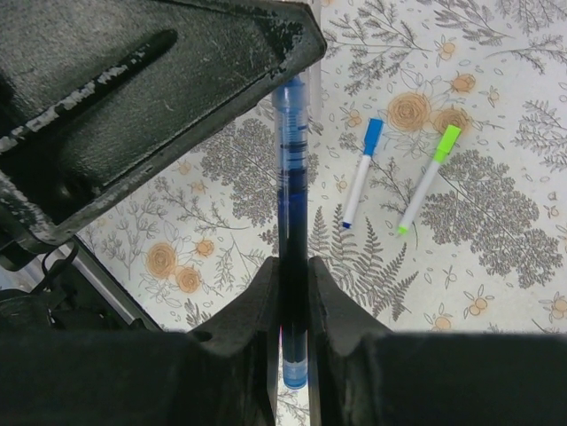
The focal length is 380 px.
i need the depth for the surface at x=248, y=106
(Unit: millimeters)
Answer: 99 millimeters.
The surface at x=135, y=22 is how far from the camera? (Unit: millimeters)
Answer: 91 millimeters.
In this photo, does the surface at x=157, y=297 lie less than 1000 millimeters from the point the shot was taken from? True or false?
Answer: True.
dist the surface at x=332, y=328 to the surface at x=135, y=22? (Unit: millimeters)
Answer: 82 millimeters.
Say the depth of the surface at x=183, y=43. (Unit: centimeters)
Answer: 9.3 centimeters.
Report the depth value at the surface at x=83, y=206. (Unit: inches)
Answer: 3.7 inches.
